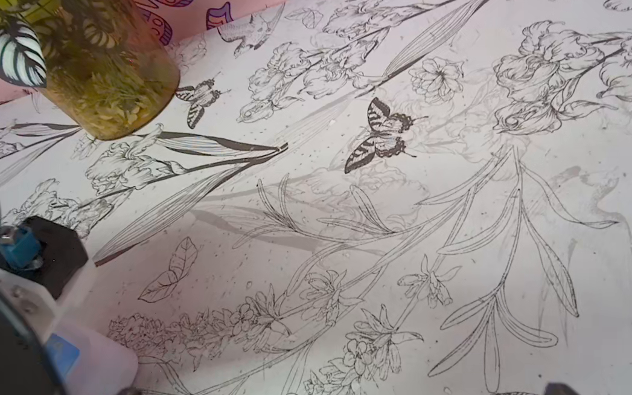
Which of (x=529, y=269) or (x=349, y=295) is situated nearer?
(x=529, y=269)

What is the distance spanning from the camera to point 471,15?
43.9cm

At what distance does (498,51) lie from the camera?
15.54 inches

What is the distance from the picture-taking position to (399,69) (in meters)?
0.433

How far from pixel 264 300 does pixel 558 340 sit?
8.39 inches

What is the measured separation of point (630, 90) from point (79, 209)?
572 mm

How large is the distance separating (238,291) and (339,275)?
0.090m

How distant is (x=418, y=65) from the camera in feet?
1.396

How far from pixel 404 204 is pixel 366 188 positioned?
40 mm

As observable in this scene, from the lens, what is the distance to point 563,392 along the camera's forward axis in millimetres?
88

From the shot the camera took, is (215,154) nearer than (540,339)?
No

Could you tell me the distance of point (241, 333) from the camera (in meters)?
0.332

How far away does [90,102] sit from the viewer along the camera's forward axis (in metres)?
0.510

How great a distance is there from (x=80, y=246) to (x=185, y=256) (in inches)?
6.13

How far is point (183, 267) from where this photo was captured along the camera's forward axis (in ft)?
1.279

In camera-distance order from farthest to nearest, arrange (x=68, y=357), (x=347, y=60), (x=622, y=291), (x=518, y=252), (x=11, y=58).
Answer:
1. (x=347, y=60)
2. (x=11, y=58)
3. (x=68, y=357)
4. (x=518, y=252)
5. (x=622, y=291)

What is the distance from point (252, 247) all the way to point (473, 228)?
0.191 m

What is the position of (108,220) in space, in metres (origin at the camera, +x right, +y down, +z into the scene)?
(-0.227, 0.022, 0.466)

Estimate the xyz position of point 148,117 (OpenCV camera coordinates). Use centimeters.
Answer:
(-21.7, -9.9, 54.4)

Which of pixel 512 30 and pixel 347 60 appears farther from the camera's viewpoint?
pixel 347 60

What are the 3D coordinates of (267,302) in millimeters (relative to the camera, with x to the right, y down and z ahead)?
(-38, 78, 337)

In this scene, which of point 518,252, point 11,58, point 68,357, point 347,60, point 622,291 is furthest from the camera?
point 347,60

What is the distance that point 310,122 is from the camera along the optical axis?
0.436 m
